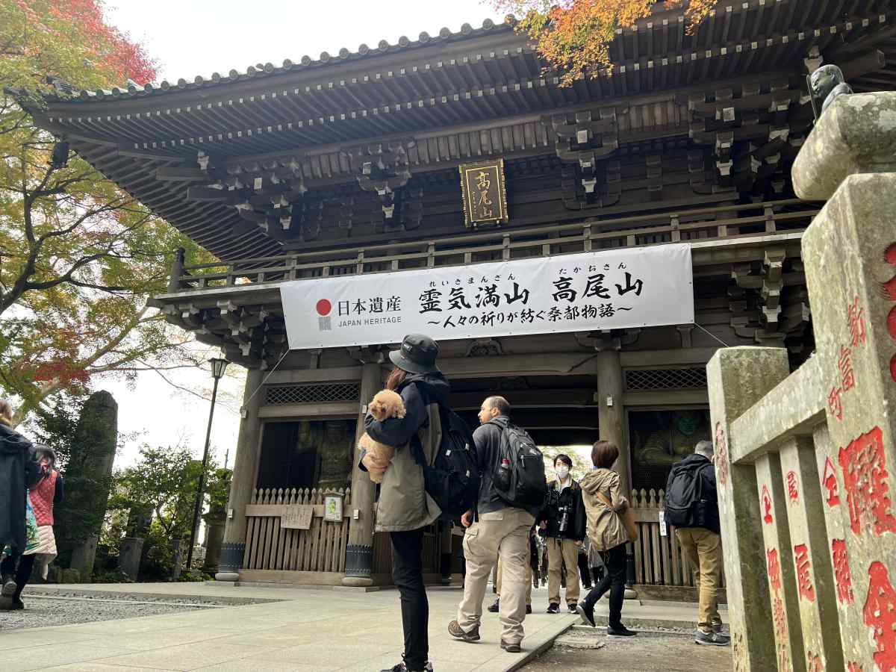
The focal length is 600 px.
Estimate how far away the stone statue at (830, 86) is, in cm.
202.7
